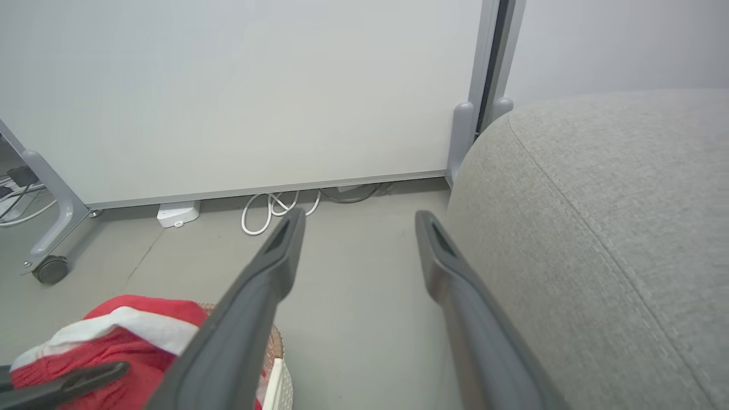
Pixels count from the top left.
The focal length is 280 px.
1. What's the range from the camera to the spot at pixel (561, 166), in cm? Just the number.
21.6
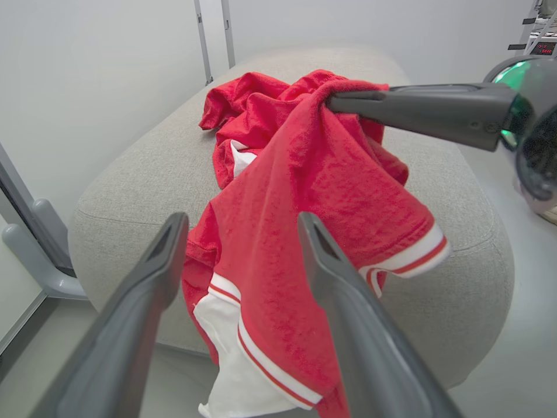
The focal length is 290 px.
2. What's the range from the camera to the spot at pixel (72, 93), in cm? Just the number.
59.5
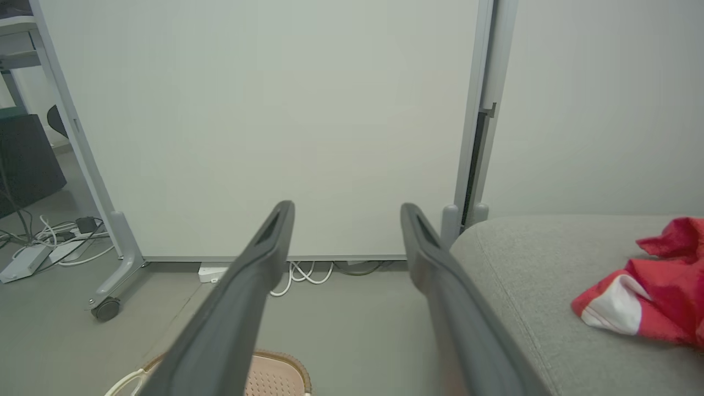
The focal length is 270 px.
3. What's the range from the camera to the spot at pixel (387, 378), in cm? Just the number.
54.9
